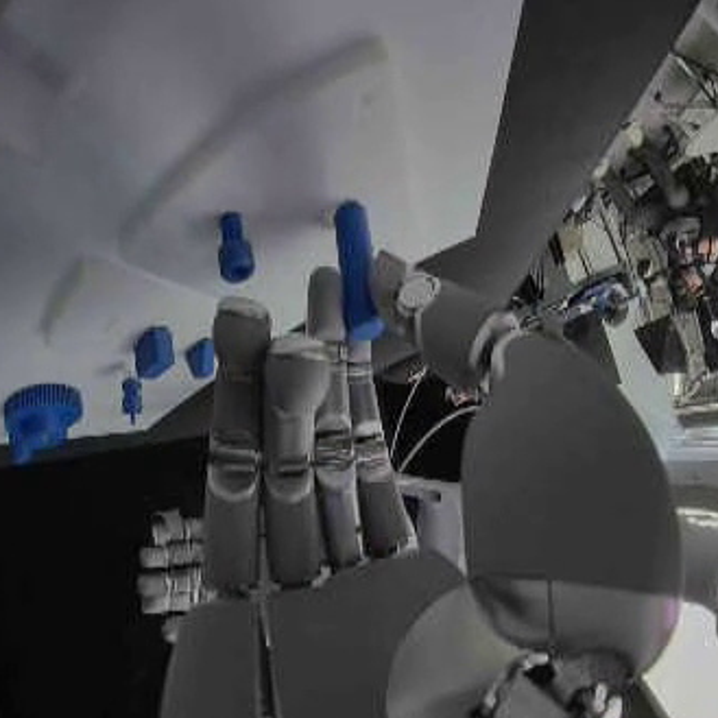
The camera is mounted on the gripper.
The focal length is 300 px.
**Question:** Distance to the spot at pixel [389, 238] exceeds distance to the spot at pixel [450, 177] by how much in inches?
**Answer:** 1.4 inches

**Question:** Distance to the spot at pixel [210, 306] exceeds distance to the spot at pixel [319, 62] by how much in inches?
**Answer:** 3.3 inches

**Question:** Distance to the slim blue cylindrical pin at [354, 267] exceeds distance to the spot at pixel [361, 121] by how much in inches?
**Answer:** 1.0 inches

